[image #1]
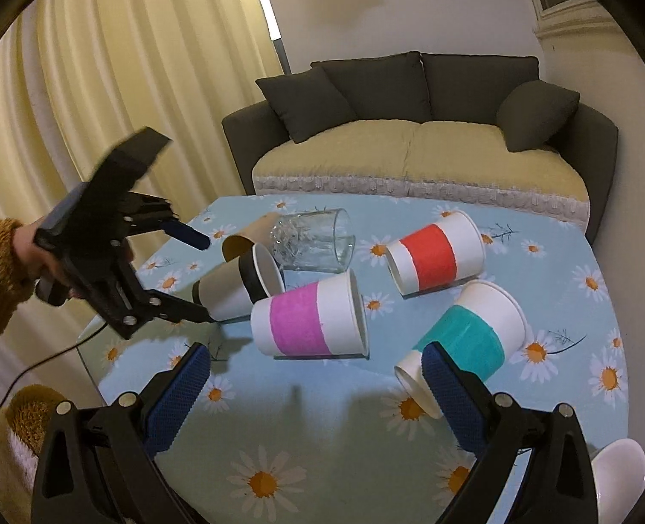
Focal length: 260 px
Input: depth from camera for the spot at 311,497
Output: 13.3 cm
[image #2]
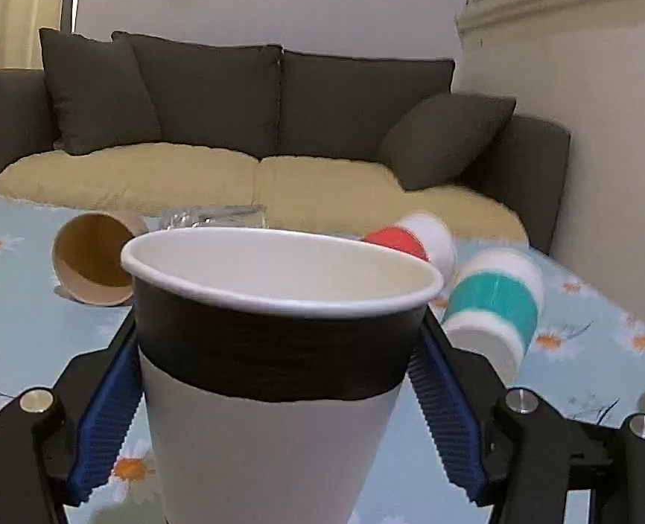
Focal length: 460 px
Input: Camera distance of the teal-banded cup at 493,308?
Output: 25.1 cm
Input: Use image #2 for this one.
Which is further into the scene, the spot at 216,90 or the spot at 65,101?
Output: the spot at 216,90
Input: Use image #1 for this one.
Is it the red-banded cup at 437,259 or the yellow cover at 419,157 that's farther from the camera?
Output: the yellow cover
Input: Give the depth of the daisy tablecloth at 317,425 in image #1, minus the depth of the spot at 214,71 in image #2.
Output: -102.6 cm
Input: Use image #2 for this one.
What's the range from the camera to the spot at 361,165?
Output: 119.1 cm
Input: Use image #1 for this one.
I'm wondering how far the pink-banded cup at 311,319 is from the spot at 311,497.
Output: 14.2 cm
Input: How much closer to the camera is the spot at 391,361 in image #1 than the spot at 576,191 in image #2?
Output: 65.6 cm
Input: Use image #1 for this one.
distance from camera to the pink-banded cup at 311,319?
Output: 19.4 cm
